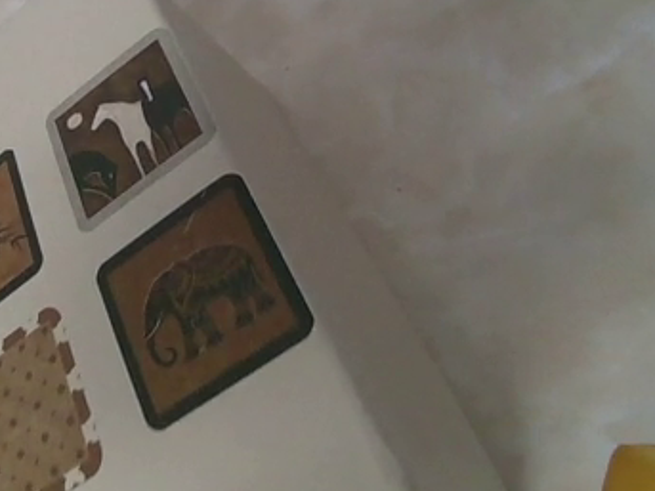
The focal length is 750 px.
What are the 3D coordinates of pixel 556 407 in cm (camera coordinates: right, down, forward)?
(5.6, 4.0, 19.6)

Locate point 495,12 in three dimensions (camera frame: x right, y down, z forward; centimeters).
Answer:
(5.1, -7.2, 23.5)

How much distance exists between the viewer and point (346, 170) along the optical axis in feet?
0.789

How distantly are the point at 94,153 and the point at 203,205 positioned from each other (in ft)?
0.119

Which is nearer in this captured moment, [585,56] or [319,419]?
[319,419]

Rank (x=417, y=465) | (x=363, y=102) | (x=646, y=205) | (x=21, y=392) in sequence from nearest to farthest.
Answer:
(x=417, y=465)
(x=21, y=392)
(x=646, y=205)
(x=363, y=102)

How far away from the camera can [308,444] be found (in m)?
0.131

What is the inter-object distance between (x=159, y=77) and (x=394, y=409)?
90 millimetres

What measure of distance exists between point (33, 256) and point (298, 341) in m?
0.072

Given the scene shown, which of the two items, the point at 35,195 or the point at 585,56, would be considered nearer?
the point at 35,195

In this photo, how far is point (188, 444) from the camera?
0.140 m

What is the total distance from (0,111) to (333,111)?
107 millimetres

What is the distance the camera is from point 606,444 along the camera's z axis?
0.623 feet

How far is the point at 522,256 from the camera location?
8.29 inches

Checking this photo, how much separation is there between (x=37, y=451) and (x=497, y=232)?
132 mm

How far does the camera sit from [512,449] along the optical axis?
0.198 metres

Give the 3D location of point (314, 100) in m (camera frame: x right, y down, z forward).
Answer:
(-0.005, -0.049, 0.254)

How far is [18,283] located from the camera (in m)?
0.169

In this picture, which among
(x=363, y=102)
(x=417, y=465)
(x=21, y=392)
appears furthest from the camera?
(x=363, y=102)

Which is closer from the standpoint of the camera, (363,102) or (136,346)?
(136,346)

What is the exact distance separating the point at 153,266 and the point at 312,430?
0.159 ft

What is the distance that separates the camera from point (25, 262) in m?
0.170

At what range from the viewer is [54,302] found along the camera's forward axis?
162 mm
